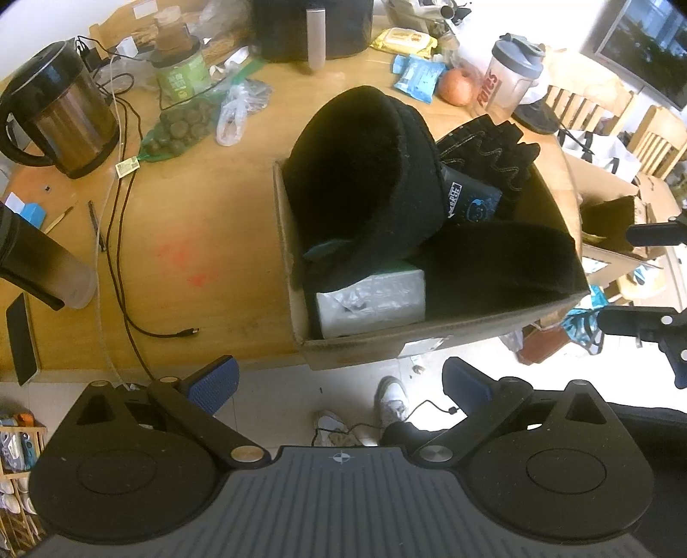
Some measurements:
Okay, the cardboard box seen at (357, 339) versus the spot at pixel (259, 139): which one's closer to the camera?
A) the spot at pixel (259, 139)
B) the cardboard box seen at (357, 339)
B
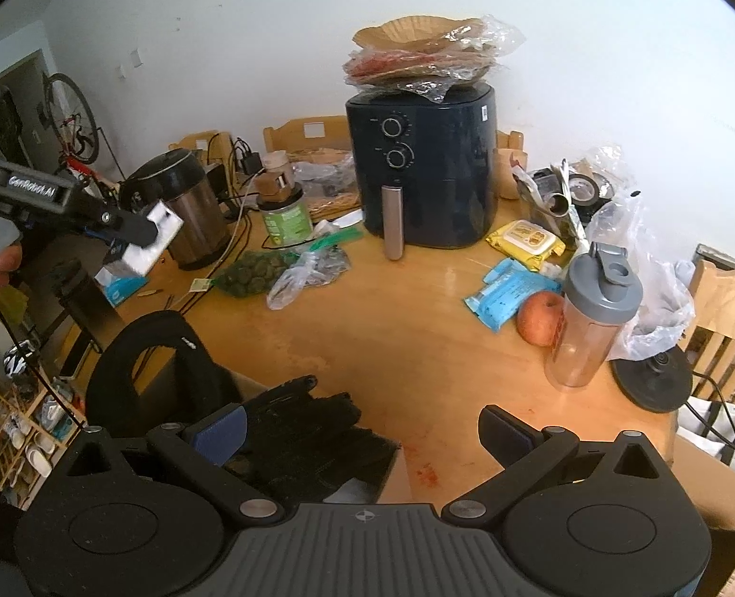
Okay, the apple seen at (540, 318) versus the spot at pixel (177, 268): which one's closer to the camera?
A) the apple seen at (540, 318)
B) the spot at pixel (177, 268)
A
